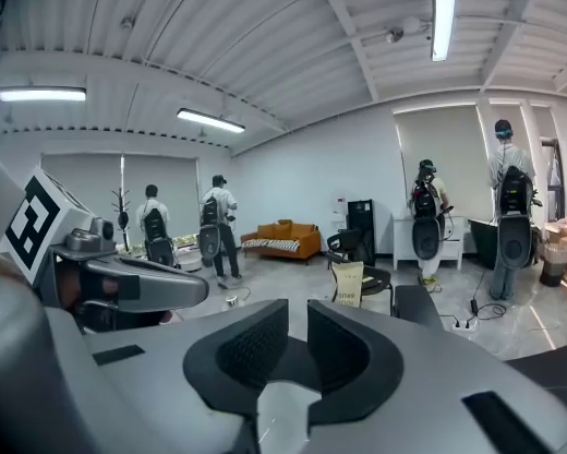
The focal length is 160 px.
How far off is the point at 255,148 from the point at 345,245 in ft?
10.396

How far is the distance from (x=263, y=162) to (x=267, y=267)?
242.1 cm

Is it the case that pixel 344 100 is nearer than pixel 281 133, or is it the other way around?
pixel 344 100

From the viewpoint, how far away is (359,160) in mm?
2551

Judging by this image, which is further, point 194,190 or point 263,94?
point 194,190

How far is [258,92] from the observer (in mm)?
2046

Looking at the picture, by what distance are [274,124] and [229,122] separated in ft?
2.981

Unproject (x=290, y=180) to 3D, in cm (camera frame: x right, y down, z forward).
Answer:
(14.2, -98.0, 339.3)

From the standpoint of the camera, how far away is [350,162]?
2.638m

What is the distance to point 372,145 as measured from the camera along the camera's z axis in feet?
7.799

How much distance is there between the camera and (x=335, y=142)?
272.9 cm

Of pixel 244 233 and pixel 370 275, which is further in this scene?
pixel 244 233

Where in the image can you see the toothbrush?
(347,281)

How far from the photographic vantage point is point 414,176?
2118 millimetres

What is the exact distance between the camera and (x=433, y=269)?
4.716 feet

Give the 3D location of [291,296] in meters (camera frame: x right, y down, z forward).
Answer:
(0.089, 0.835, 1.910)

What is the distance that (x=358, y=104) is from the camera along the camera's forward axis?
85.69 inches

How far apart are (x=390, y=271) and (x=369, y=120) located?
2.522 m
